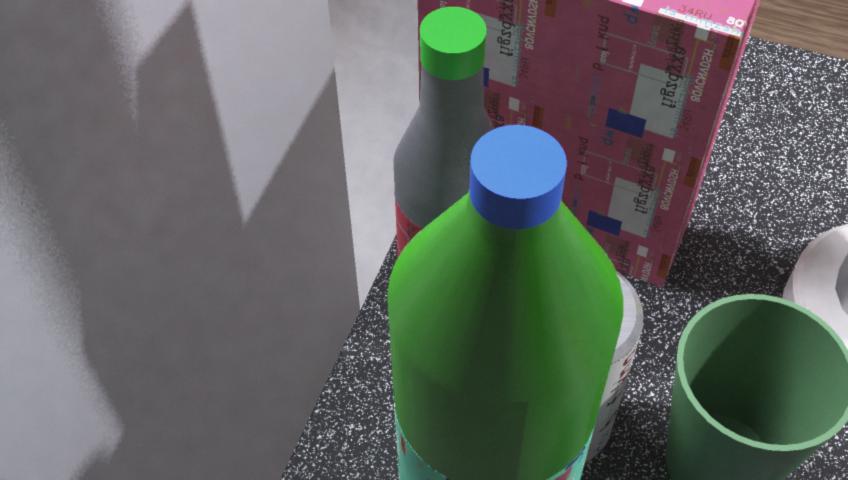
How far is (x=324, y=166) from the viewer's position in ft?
3.54

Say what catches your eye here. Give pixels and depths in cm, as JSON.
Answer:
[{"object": "cup", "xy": [754, 390], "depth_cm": 59.8}]

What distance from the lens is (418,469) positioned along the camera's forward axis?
0.46 meters

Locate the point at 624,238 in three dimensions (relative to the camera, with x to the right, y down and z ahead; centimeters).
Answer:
(12.3, -0.1, 65.9)

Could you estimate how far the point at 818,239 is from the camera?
2.166 feet

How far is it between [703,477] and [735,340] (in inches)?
2.91

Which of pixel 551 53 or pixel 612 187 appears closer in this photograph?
pixel 551 53

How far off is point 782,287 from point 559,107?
202mm

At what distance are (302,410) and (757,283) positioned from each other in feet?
2.28

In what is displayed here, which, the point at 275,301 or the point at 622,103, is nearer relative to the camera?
the point at 622,103

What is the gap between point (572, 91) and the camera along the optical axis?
22.90 inches

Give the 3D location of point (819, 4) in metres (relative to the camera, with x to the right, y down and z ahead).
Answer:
(0.427, -0.254, 1.163)

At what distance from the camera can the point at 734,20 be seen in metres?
0.51

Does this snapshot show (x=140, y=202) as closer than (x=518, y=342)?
No

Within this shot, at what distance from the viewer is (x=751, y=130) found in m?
0.76

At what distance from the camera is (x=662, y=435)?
621 millimetres

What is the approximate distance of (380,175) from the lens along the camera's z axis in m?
1.55

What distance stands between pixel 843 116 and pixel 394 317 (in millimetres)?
496
